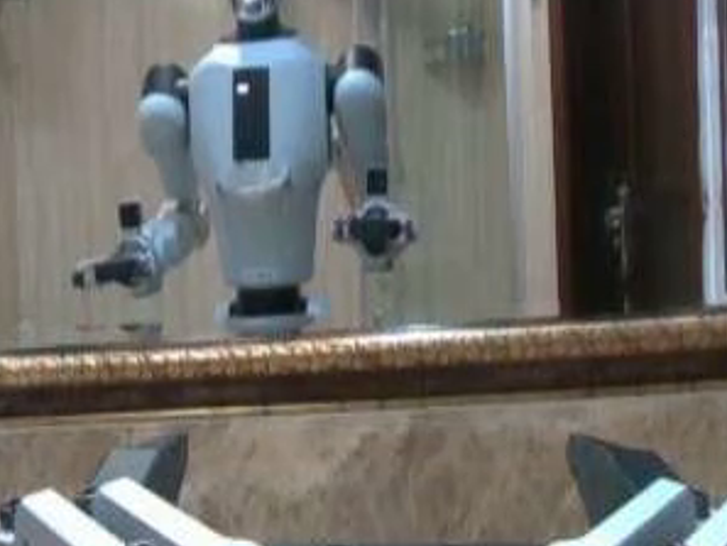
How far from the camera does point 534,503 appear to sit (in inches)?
29.68

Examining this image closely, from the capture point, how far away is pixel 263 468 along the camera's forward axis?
2.462 feet

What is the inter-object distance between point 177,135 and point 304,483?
3.231 feet

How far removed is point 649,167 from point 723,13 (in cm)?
104.3

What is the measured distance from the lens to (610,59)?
6.134 ft

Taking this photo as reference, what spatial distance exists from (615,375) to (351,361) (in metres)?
0.242

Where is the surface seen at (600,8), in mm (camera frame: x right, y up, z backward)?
(554, 465, -1860)

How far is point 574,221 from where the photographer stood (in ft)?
6.228

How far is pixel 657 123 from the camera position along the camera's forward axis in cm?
165.1

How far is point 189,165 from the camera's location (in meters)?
1.612

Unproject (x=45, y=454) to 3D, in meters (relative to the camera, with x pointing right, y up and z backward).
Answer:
(-0.300, -0.127, -0.750)

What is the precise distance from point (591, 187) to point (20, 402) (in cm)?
145.7

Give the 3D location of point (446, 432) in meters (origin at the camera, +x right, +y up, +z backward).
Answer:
(0.076, -0.109, -0.749)

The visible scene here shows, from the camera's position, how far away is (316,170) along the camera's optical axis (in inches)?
63.28

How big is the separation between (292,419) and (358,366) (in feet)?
0.243

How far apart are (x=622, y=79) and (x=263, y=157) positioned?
0.835 m

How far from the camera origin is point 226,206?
1.588 meters

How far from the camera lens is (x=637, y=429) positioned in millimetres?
749
